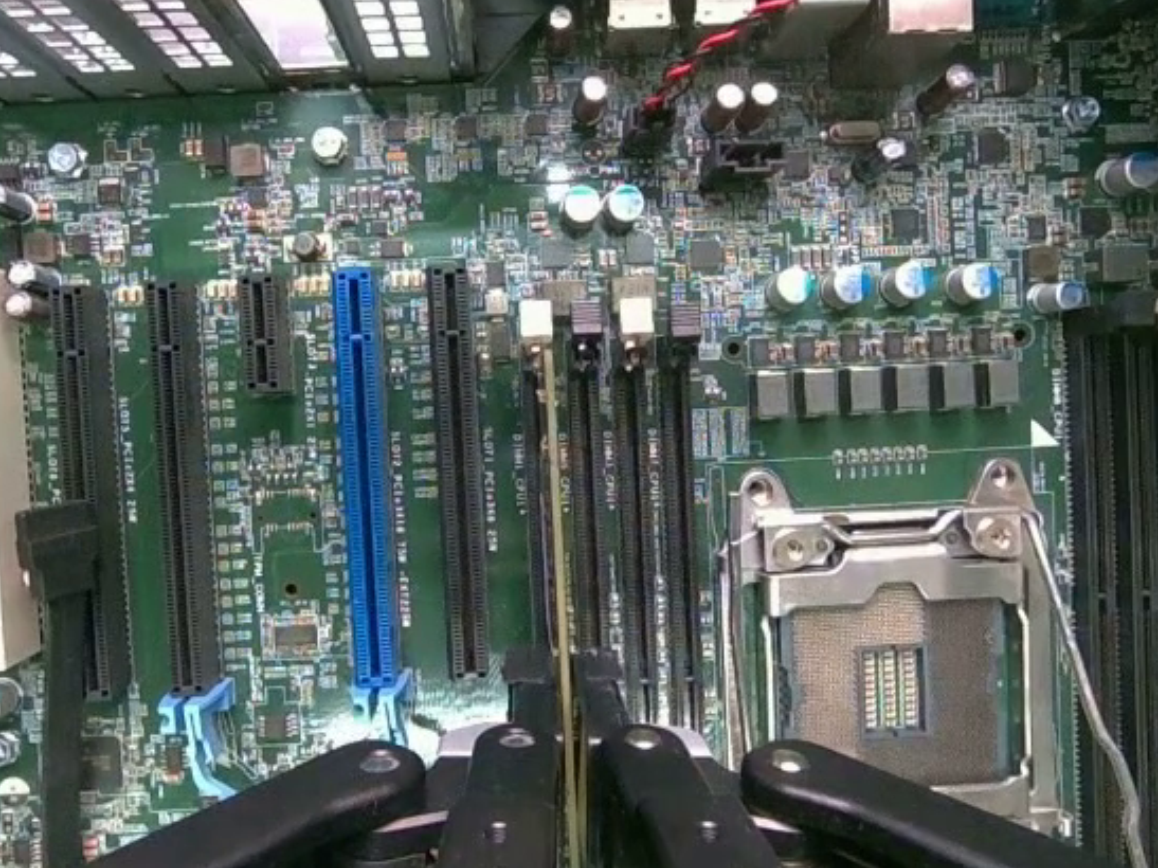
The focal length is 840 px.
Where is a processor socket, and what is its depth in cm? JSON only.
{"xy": [888, 665], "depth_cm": 18.9}
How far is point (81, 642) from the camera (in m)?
0.17
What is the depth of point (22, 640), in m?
0.18
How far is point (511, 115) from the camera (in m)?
0.19
